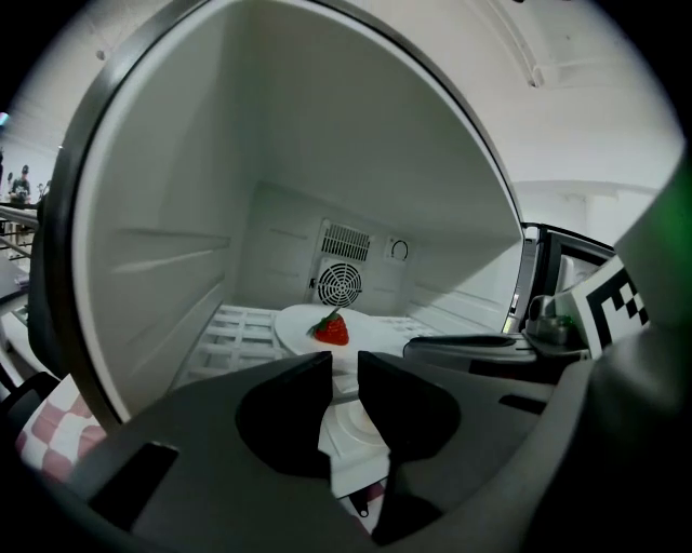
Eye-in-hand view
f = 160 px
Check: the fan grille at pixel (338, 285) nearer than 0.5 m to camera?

Yes

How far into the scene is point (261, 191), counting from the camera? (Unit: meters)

0.196 m

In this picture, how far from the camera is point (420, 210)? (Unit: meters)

0.202 m

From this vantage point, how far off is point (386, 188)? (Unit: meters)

0.171 m

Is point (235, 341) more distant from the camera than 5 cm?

Yes

